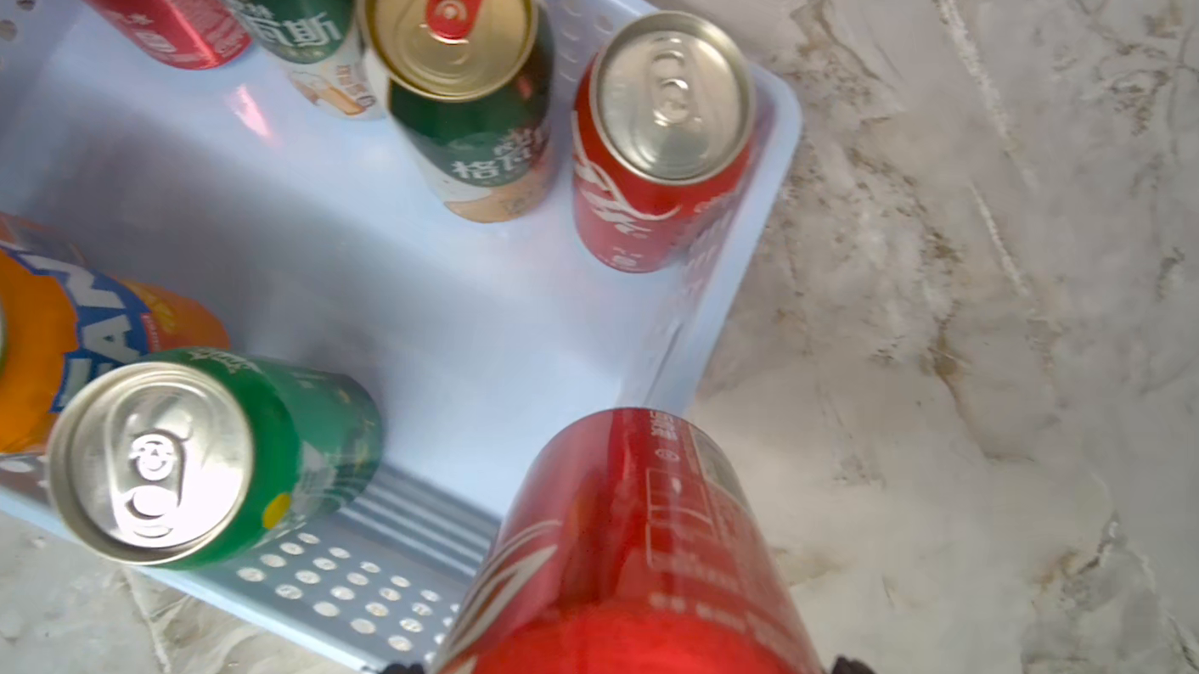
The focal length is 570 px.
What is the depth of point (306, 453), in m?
0.19
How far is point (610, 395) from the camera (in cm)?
29.3
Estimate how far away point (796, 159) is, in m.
0.32
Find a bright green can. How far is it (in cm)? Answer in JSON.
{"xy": [207, 446], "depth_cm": 16.7}
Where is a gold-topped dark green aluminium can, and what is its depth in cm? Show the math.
Pixel: (450, 12)
Edge pixels: (385, 98), (553, 45)
Size in pixels = √((553 - 385)² + (98 - 45)²) = 176 px
Real size ≈ 5.7 cm
Depth = focal length · real size / size in pixels = 570 · 5.7 / 176 = 18.5 cm
